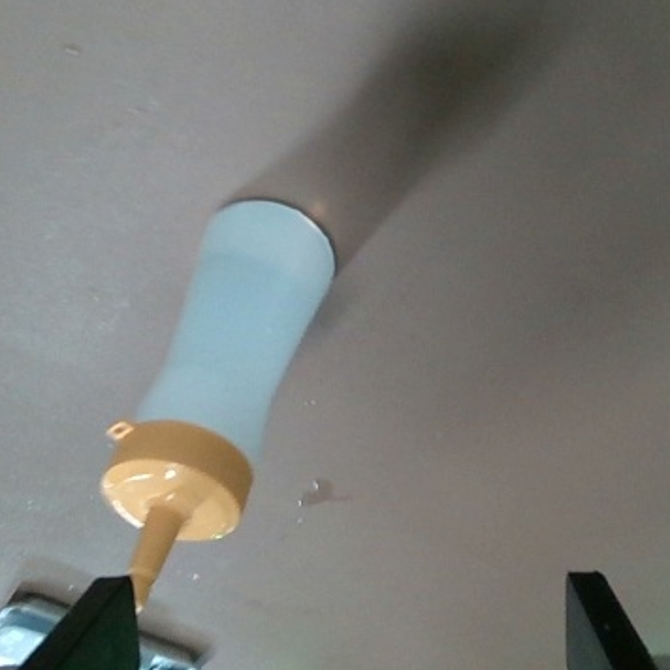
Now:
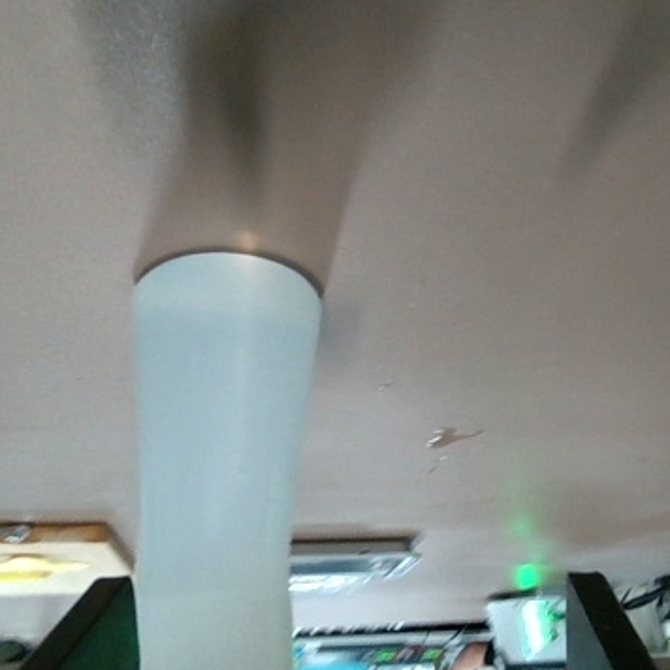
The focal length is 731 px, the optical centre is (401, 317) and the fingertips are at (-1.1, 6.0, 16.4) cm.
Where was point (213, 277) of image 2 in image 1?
[285, 223]
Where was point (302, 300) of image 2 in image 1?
[323, 274]
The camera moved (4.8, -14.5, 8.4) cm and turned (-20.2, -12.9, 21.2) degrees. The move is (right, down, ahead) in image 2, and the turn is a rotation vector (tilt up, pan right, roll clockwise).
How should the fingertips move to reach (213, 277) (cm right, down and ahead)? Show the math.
In image 1: (285, 223)
Lens distortion: small
Corrected for the turn = (285, 223) rotated by (20.2, 12.9, -21.2) degrees = (366, -30)
Shift in y = -30 - 277 = -307 px
Pixels from centre = -30 - 317 = -347 px
Depth = (focal length · move down - pixels from centre · move ahead) / shift = (731 · (-14.5) - (-347) · 8.4) / (-307) = (-10599.5 - (-2914.8)) / (-307) = -7684.7 / (-307) = 25.0 cm
Right of the camera = (x - centre x) · depth / focal length = (213 - 401) · 25.0 / 731 = -6.4 cm
Down from the camera = (y - centre y) · depth / focal length = (277 - 317) · 25.0 / 731 = -1.4 cm
From the fingertips = (right, down, depth) - fingertips = (-6.4, -1.4, 25.0) - (-1.1, 6.0, 16.4) = (-5.3, -7.4, 8.6) cm
Between the fingers? no
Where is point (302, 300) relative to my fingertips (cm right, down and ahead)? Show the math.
In image 1: (323, 274)
Lens distortion: small
Corrected for the turn = (323, 274) rotated by (20.2, 12.9, -21.2) degrees = (425, 7)
Shift in y = 7 - 300 = -293 px
Pixels from centre = 7 - 317 = -310 px
Depth = (focal length · move down - pixels from centre · move ahead) / shift = (731 · (-14.5) - (-310) · 8.4) / (-293) = (-10599.5 - (-2604)) / (-293) = -7995.5 / (-293) = 27.3 cm
Right of the camera = (x - centre x) · depth / focal length = (302 - 401) · 27.3 / 731 = -3.7 cm
Down from the camera = (y - centre y) · depth / focal length = (300 - 317) · 27.3 / 731 = -0.6 cm
From the fingertips = (right, down, depth) - fingertips = (-3.7, -0.6, 27.3) - (-1.1, 6.0, 16.4) = (-2.6, -6.6, 10.9) cm
Between the fingers? no
